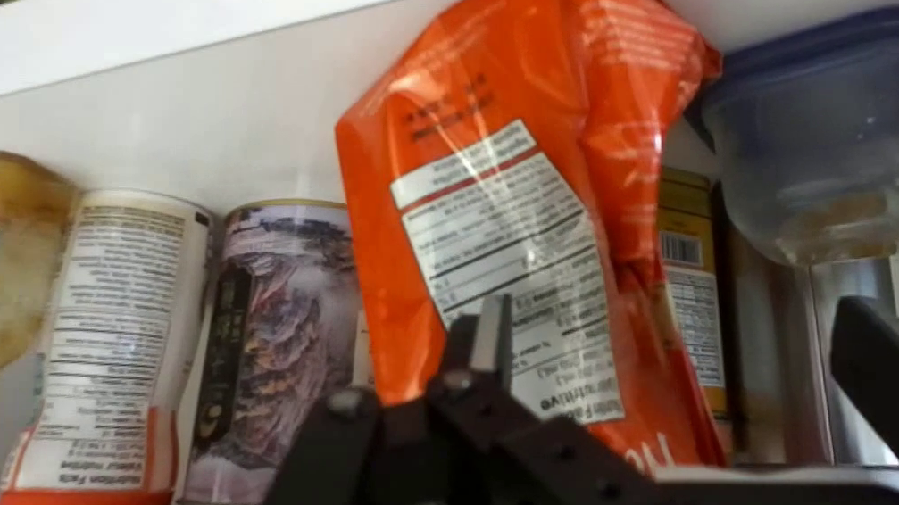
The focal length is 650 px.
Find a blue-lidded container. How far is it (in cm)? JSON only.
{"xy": [842, 136], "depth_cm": 18.0}
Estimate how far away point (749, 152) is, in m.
0.192
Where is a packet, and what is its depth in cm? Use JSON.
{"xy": [547, 226], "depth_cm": 15.8}
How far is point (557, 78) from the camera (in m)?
0.151
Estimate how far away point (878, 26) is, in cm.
17.4
